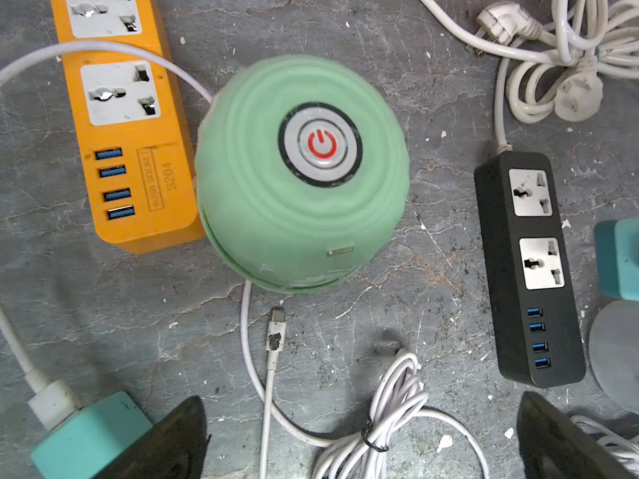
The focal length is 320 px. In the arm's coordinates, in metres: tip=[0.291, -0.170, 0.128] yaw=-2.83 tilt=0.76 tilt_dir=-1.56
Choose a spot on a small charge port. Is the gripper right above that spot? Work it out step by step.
Small charge port: at (341, 249)
Where the gripper would land: (313, 369)
Error right in the picture ≈ -0.006 m (as if seen from straight overhead; perspective puts the point's pixel right of the landing spot)
Error up in the picture ≈ 0.048 m
Picture right, in the arm's axes = (cos(yaw), sin(yaw)) = (cos(-2.83), sin(-2.83)) = (-0.952, -0.307)
Picture up, in the arm's axes = (-sin(yaw), cos(yaw)) = (0.307, -0.952)
Move = error right × picture right + error up × picture up = -0.006 × (-0.952, -0.307) + 0.048 × (0.307, -0.952) = (0.020, -0.044) m
Goal = tip + move = (0.291, -0.170) + (0.020, -0.044) = (0.311, -0.214) m
Distance to move = √(0.020² + (-0.044)²) = 0.048 m
Lined up (within 0.02 m)? 0.048 ≥ 0.02, so no
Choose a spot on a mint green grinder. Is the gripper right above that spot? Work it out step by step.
Mint green grinder: at (303, 175)
Where the gripper would land: (313, 369)
Error right in the picture ≈ -0.021 m
Error up in the picture ≈ 0.071 m
Picture right, in the arm's axes = (cos(yaw), sin(yaw)) = (cos(-2.83), sin(-2.83)) = (-0.952, -0.307)
Picture up, in the arm's axes = (-sin(yaw), cos(yaw)) = (0.307, -0.952)
Move = error right × picture right + error up × picture up = -0.021 × (-0.952, -0.307) + 0.071 × (0.307, -0.952) = (0.042, -0.061) m
Goal = tip + move = (0.291, -0.170) + (0.042, -0.061) = (0.333, -0.231) m
Distance to move = √(0.042² + (-0.061)²) = 0.074 m
Lined up (within 0.02 m)? 0.074 ≥ 0.02, so no
